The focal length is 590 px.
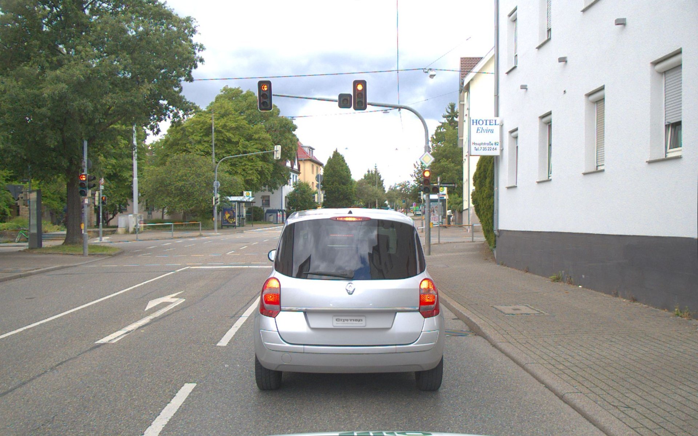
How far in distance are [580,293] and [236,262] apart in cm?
1179

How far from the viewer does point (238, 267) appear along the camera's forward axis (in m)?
17.1

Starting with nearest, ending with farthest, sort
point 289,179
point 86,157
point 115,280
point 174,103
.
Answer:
point 115,280, point 86,157, point 174,103, point 289,179

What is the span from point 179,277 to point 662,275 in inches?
421

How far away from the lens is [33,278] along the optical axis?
50.3ft

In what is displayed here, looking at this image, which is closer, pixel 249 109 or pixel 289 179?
pixel 249 109

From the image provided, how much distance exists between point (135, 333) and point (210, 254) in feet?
51.6

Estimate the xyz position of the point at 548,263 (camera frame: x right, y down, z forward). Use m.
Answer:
(4.28, 1.04, 12.94)

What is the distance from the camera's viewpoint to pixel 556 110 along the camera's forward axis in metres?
12.5

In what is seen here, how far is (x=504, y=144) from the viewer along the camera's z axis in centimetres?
1624

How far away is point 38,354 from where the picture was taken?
21.4 ft

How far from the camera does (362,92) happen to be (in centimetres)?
2122

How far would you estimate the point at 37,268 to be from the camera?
56.8 feet

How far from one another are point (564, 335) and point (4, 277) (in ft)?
44.9

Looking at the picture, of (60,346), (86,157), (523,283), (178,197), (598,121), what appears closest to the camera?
(60,346)

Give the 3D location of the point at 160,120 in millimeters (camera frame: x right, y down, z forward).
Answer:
(-9689, -4496, 29335)

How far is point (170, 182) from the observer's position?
4949 cm

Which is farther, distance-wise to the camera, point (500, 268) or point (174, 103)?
point (174, 103)

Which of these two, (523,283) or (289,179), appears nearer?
(523,283)

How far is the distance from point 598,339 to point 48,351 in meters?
6.32

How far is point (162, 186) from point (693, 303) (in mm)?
46720

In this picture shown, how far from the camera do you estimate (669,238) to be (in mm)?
8476

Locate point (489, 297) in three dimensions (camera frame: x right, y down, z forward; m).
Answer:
(2.35, 1.39, 10.29)
